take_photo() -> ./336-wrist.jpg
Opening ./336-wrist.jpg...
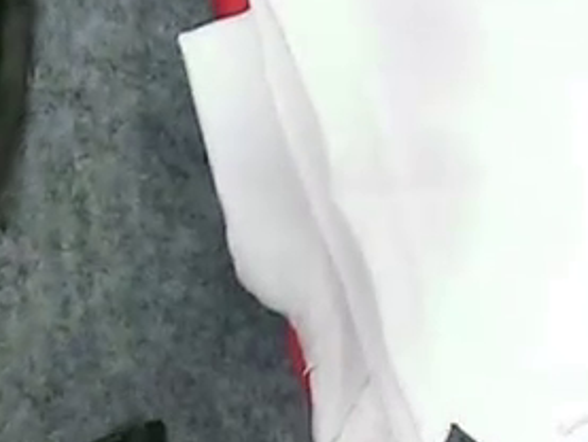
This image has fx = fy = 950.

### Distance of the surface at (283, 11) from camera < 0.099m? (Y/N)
N

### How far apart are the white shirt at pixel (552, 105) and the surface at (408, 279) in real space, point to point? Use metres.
0.055

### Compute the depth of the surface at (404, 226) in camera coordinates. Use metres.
0.202

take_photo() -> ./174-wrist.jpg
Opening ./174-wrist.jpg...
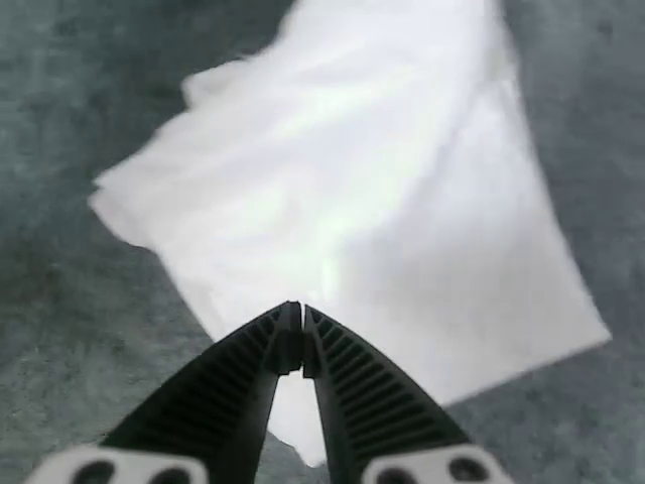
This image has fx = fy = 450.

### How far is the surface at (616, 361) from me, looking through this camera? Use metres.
0.223

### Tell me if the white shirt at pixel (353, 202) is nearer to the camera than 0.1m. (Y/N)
N

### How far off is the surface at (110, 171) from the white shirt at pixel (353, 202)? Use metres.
0.097

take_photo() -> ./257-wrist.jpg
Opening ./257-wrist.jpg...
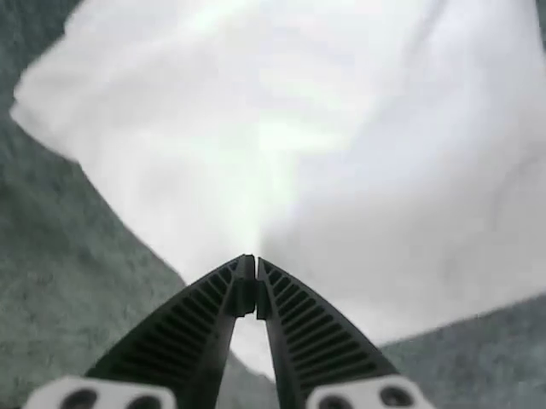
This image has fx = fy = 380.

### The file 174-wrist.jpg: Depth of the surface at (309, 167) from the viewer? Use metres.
0.182

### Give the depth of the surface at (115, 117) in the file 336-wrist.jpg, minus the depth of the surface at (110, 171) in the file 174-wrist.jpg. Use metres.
0.072

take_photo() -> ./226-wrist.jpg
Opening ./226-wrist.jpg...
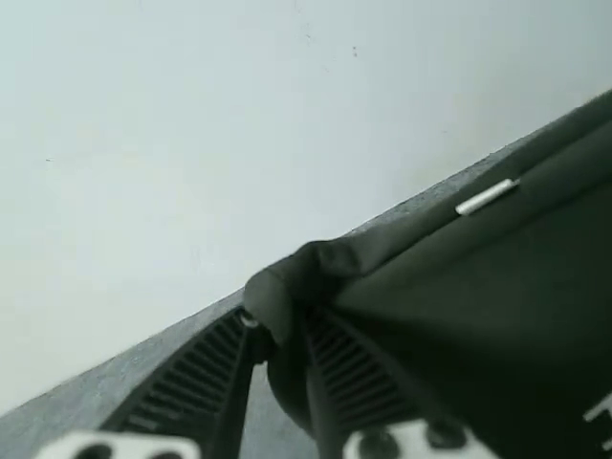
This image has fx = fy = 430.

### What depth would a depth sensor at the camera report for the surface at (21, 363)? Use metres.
0.429

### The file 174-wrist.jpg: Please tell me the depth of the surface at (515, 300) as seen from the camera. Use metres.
0.208

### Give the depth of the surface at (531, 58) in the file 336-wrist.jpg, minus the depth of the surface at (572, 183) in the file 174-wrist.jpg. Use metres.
0.034

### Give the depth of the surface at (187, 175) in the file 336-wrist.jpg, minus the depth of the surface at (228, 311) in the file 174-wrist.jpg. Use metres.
0.052

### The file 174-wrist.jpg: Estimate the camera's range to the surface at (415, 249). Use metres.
0.197

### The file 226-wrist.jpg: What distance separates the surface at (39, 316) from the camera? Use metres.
0.397

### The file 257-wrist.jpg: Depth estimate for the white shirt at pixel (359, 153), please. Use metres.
0.147

